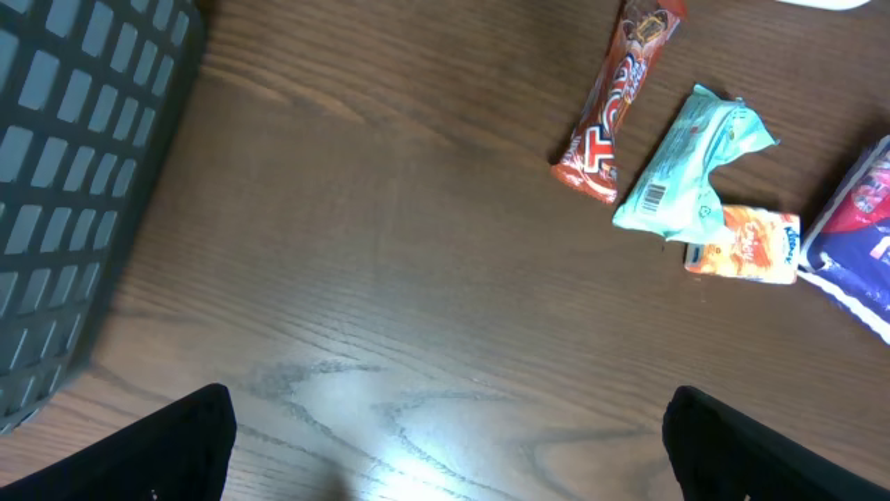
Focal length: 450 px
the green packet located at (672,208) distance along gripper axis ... 24.2 cm
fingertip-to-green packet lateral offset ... 16.5 cm right
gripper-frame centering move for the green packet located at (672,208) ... 16.5 cm right; 4.5 cm down
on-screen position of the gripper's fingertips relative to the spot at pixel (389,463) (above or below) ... above
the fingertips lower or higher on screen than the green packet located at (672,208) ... lower
